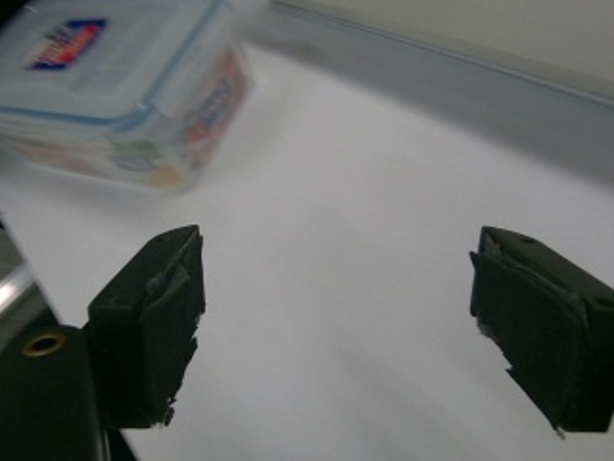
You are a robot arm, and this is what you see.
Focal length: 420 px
From the viewpoint of this photo, the box at (96, 87) is 9.0 inches away.
In the real scene, the spot at pixel (390, 264) and the box at (96, 87) are separated by 7.3 inches, point to point.
The spot at pixel (118, 208) is at a depth of 10.8 inches.
